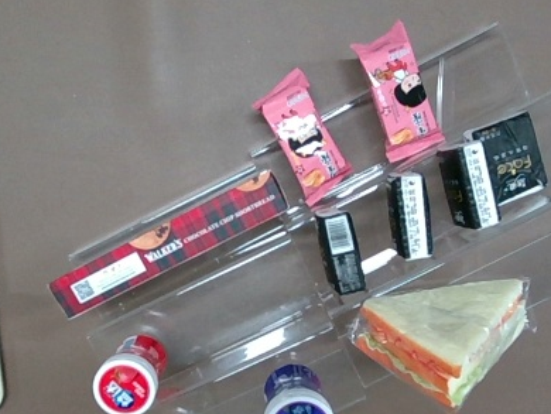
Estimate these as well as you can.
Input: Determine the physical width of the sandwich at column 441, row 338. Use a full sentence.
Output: To fit around the sandwich at column 441, row 338, the fingers should spread 0.119 metres.
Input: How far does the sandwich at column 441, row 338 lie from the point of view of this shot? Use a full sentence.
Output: The distance from the camera to the sandwich at column 441, row 338 is 0.399 metres.
